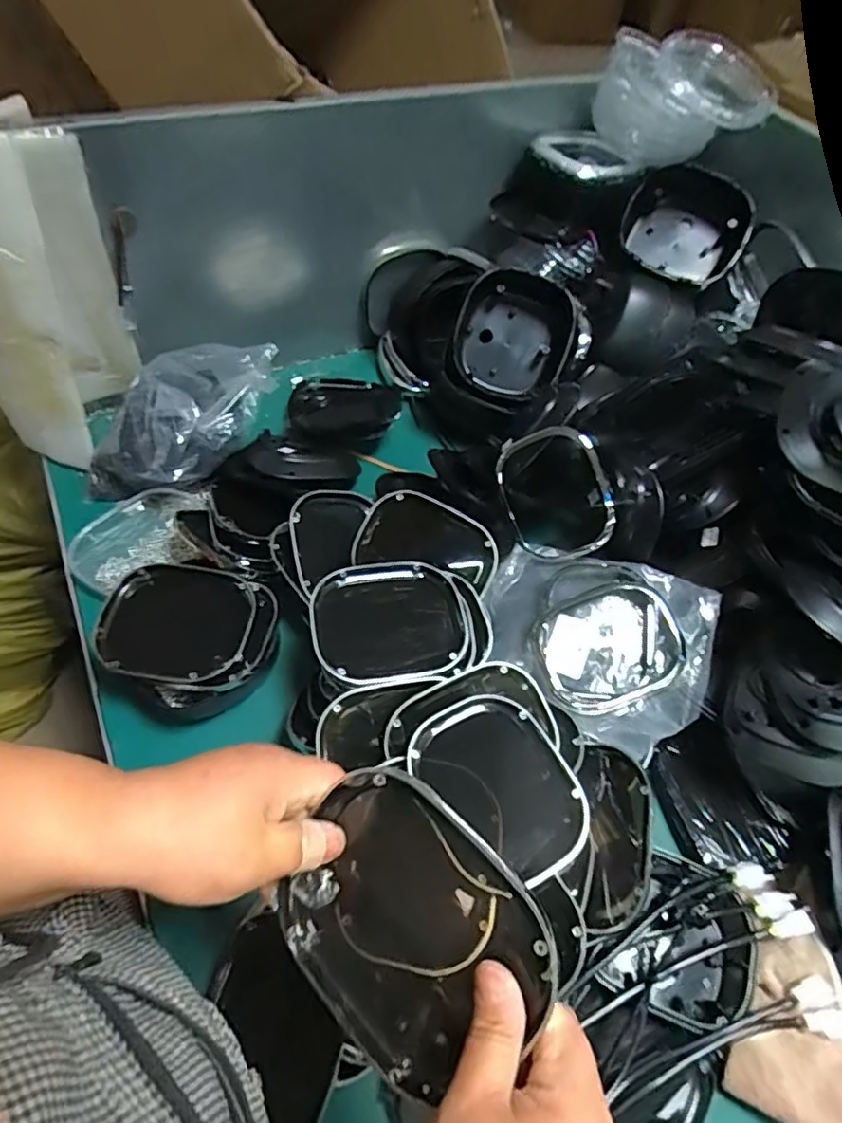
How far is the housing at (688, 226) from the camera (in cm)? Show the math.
Edges: (629, 199), (743, 251)
True size ≈ 16.0 cm
Size in the image = √((743 - 629)² + (251 - 199)²) = 125 px
Focal length ≈ 590 px
Depth = focal length × true size / size in the image = 590 × 16.0 / 125 = 75.5 cm
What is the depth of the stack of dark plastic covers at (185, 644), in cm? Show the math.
Edges: (92, 643), (279, 643)
True size ≈ 18.2 cm
Size in the image = 279 - 92 = 187 px
Depth = focal length × true size / size in the image = 590 × 18.2 / 187 = 57.4 cm
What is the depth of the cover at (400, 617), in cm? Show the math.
Edges: (309, 624), (471, 624)
True size ≈ 15.1 cm
Size in the image = 471 - 309 = 162 px
Depth = focal length × true size / size in the image = 590 × 15.1 / 162 = 55.0 cm
